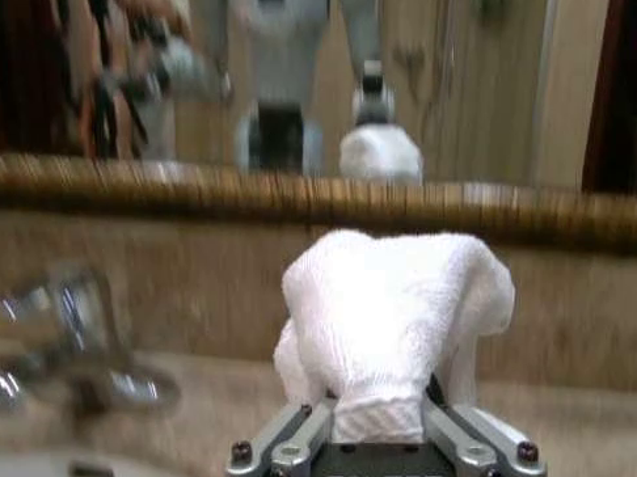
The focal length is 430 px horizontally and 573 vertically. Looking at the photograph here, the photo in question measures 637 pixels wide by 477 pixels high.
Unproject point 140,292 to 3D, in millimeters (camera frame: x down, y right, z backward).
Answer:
(42, -180, -445)

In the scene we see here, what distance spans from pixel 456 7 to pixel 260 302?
2555mm

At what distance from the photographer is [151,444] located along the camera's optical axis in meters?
0.371

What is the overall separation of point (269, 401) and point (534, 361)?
10.29 inches

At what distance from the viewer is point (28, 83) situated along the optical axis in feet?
5.848

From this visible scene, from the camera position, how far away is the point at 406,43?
2.621 meters

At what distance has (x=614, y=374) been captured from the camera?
0.385m

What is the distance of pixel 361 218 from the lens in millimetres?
401

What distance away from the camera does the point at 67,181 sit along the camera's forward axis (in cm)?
43.1

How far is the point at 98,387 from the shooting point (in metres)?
0.403

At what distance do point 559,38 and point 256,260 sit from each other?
179.0 centimetres

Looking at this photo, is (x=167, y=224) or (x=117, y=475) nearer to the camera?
(x=117, y=475)

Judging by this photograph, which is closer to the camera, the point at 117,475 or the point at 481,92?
the point at 117,475

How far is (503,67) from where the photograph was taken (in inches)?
92.80

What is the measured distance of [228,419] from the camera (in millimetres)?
392

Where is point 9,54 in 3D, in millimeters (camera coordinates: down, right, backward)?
(-544, -1212, -1765)

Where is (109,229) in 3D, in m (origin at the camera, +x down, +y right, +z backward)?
(-0.006, -0.208, -0.439)

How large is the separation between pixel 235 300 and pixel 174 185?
102mm

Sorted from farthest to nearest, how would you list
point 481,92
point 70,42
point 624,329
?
point 481,92 > point 70,42 > point 624,329

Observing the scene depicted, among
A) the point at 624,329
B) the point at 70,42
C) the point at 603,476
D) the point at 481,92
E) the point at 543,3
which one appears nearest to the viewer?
the point at 603,476

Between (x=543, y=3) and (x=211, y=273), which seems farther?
(x=543, y=3)

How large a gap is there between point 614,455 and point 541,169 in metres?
1.626

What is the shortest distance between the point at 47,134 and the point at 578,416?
6.653ft
